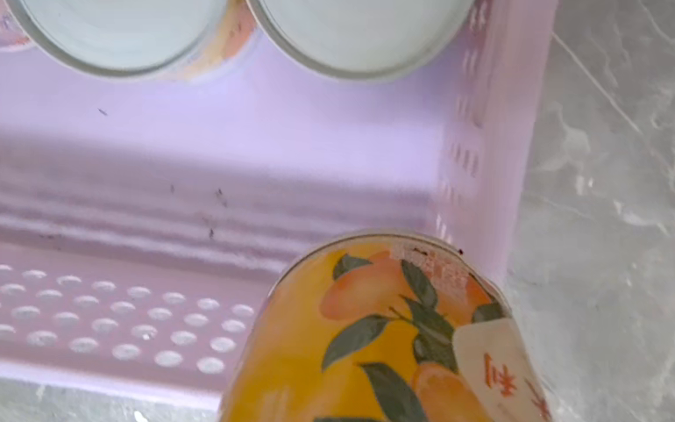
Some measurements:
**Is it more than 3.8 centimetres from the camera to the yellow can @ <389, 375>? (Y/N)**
Y.

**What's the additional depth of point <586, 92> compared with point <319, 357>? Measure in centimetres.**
14.8

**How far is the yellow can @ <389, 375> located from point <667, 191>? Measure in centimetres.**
21.0

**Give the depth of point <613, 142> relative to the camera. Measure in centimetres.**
24.9

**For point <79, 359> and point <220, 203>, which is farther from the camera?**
point <220, 203>

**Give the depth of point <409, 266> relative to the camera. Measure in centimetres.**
12.5

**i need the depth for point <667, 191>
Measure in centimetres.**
25.1

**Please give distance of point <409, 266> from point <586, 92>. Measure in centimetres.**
16.0

